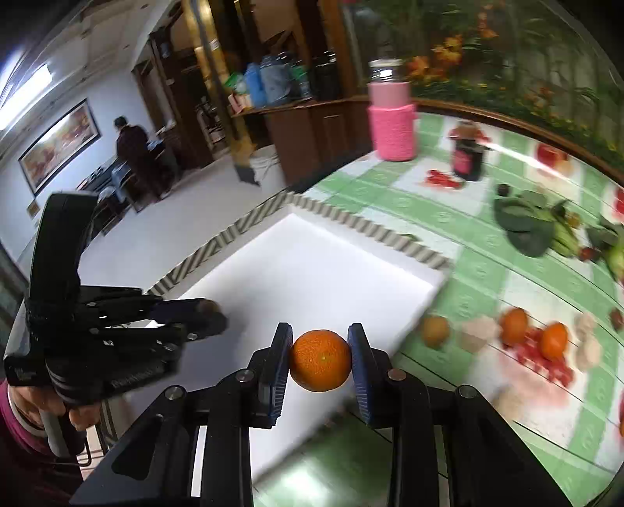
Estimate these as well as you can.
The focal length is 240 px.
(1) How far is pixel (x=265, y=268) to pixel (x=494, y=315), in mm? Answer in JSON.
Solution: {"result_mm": 235}
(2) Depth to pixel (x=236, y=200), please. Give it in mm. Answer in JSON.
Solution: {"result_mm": 2028}
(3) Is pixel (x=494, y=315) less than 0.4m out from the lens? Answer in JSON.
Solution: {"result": true}
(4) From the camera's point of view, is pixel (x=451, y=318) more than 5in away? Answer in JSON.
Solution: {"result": true}
